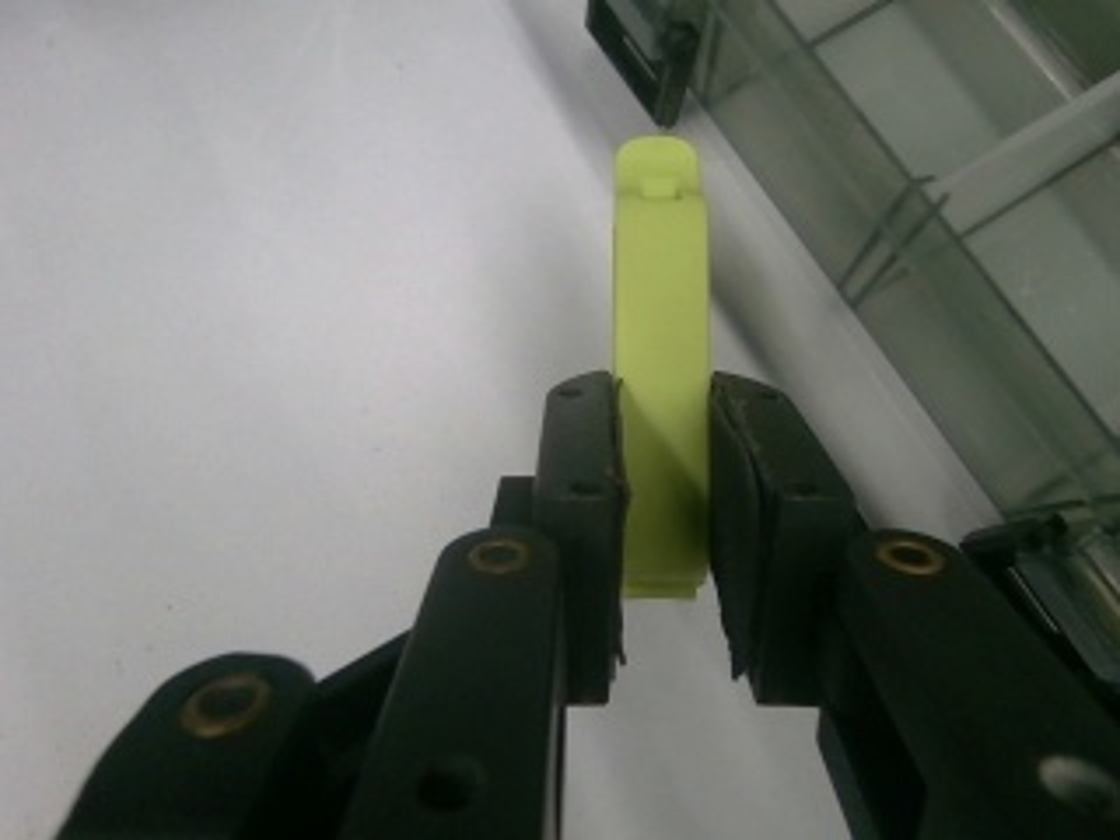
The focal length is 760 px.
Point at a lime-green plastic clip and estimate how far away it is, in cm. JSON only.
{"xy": [659, 239], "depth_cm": 10.8}
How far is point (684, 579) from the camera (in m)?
0.098
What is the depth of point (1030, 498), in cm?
11.5
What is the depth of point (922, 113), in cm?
14.7
